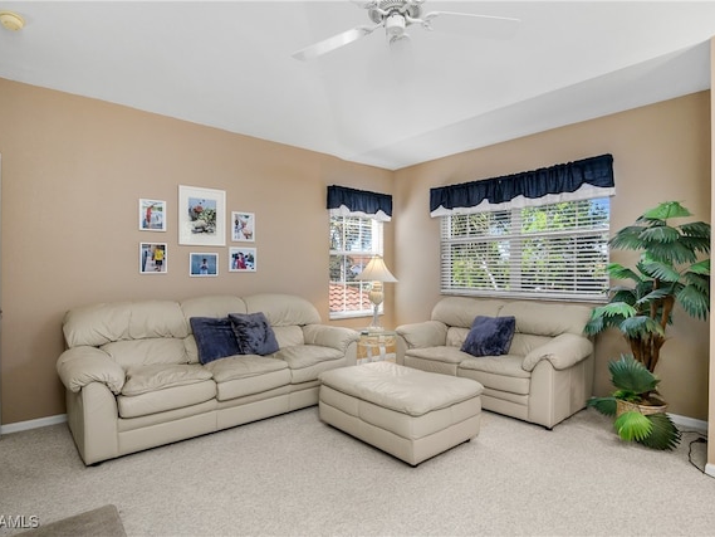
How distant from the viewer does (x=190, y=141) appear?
4061 mm

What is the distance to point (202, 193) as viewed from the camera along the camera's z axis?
4.14 metres

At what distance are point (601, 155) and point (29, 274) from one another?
16.4 feet

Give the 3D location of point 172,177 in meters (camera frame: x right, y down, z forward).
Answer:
(-1.77, -0.87, 3.96)

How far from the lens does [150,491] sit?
92.6 inches

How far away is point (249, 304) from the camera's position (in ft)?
13.6

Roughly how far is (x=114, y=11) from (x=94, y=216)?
1.69 meters

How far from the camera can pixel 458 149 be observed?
4.92m

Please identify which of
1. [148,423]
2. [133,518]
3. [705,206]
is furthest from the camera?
[705,206]

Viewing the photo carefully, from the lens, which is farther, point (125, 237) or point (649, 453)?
point (125, 237)

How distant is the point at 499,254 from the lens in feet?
15.4

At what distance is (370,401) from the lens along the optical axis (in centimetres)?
285

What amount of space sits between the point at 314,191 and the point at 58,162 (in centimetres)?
254

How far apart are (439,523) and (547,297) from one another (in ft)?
9.41

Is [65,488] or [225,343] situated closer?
[65,488]

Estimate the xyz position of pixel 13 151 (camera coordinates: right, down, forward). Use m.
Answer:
(-2.67, -0.91, 3.19)

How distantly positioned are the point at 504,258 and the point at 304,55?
3.27 meters

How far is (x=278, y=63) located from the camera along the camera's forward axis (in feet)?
10.6

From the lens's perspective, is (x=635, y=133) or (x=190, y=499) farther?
(x=635, y=133)

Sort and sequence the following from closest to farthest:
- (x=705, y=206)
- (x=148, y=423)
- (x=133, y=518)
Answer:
(x=133, y=518)
(x=148, y=423)
(x=705, y=206)

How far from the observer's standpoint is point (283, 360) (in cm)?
361

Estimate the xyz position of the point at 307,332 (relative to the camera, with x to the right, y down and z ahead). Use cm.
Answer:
(-53, 67, 432)

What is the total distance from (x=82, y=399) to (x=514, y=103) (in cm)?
395
